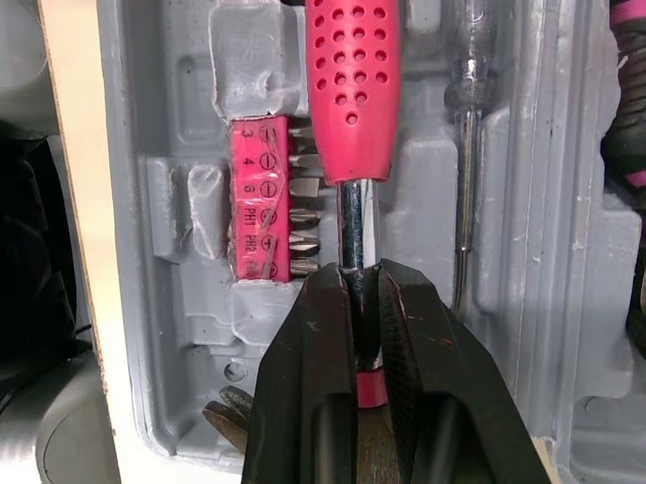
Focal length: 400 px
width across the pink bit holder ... 0.6 in
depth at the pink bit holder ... 4.2 in
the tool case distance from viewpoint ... 3.9 in
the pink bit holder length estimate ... 1.7 in
